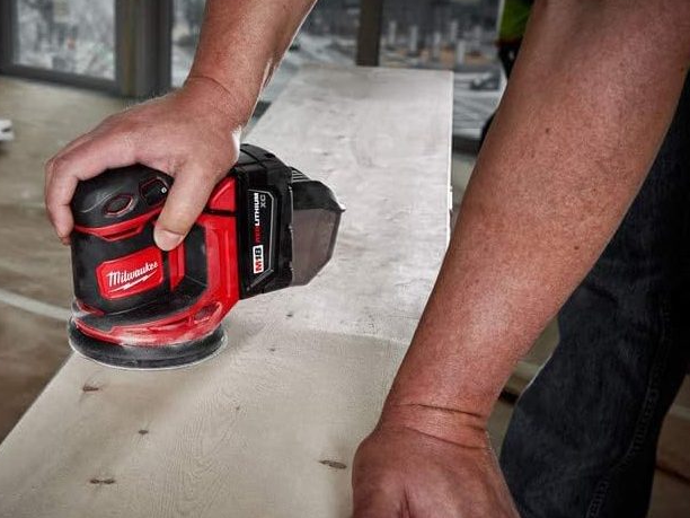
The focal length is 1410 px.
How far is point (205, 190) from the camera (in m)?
1.144
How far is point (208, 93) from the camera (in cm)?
118.8
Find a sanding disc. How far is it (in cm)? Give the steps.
Position in the image: (147, 352)
Edge pixels: (69, 344), (219, 351)
Span in the image = √((219 - 69)² + (351 - 344)²) = 150 px
Actual span ≈ 12.3 cm
Depth = focal length × actual span / span in the image = 1410 × 12.3 / 150 = 115.6 cm
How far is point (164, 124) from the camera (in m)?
1.141
